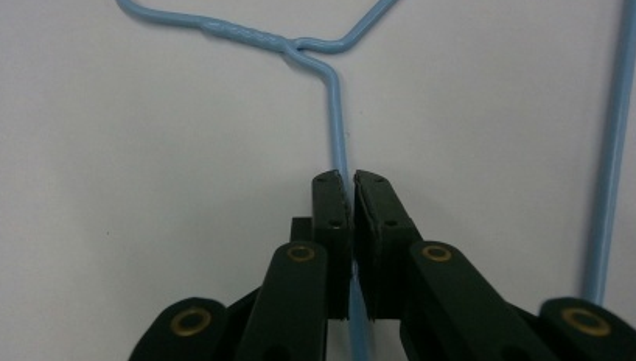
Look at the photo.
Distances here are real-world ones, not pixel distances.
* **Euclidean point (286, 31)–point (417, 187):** 3 inches
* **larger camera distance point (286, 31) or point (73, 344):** point (286, 31)
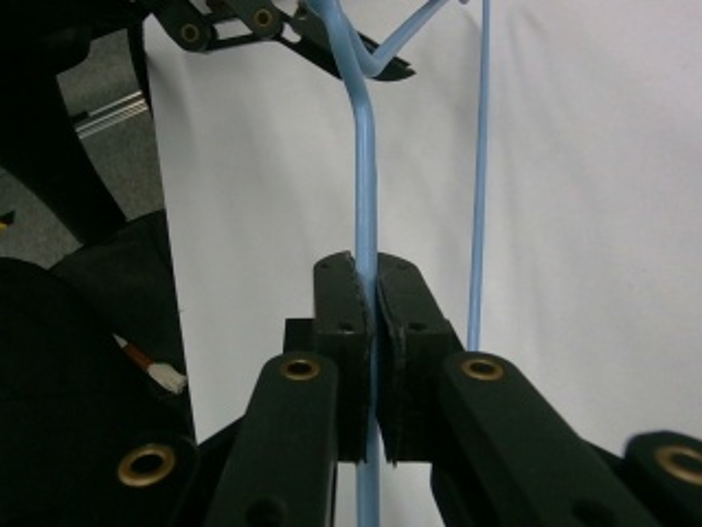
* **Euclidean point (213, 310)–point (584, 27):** 10 inches
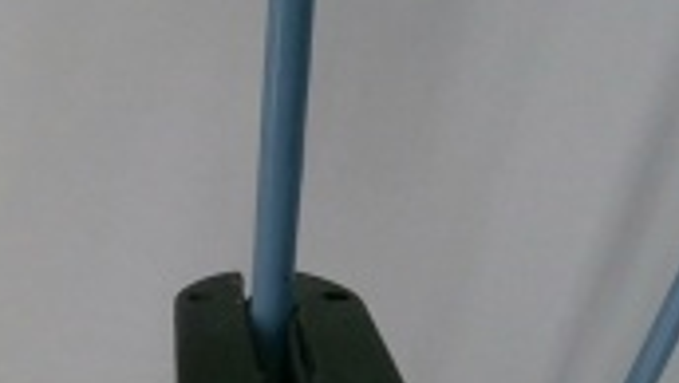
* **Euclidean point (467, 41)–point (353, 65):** 1 inch
